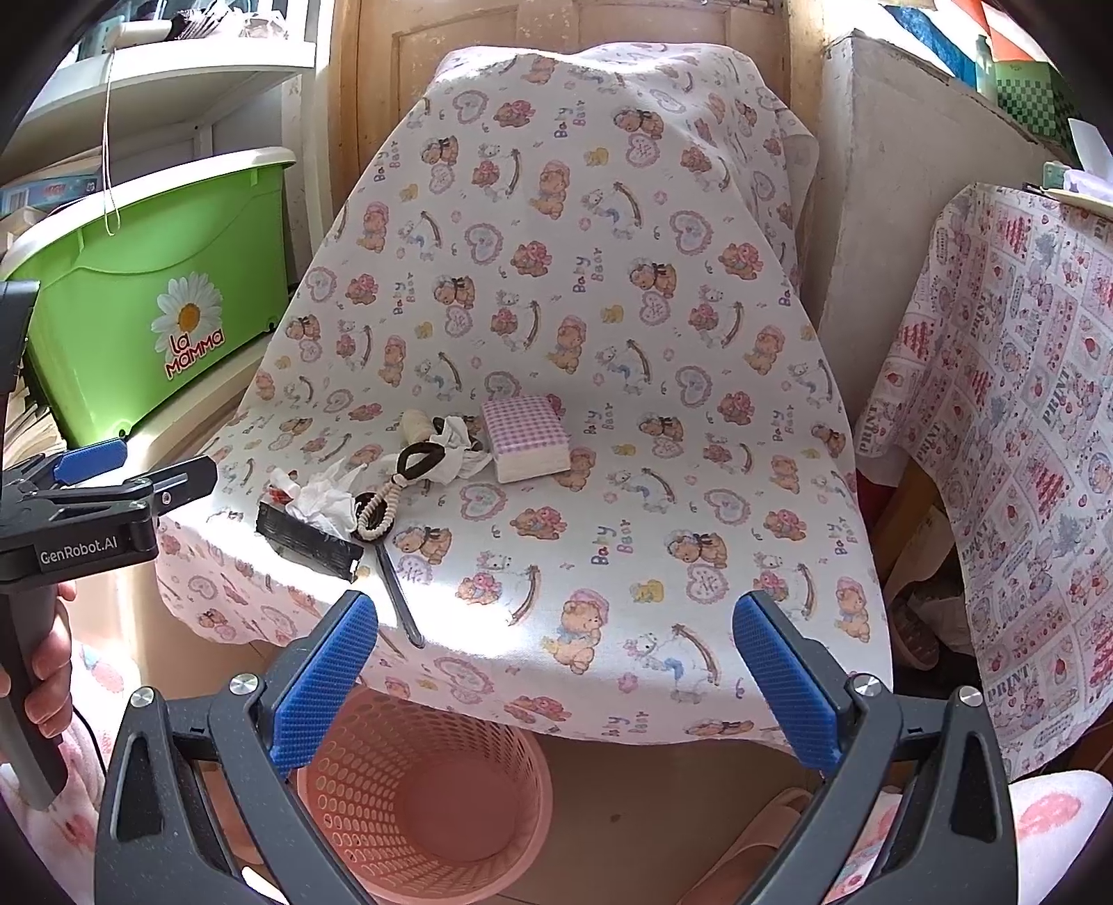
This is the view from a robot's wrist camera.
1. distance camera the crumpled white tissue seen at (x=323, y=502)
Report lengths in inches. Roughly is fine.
10in
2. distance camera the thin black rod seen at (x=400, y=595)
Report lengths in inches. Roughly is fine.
8in
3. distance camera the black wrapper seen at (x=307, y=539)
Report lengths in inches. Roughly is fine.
9in
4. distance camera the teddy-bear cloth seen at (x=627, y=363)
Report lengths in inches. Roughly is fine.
14in
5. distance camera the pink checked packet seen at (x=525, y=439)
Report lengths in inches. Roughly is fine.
11in
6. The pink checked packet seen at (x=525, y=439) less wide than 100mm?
yep
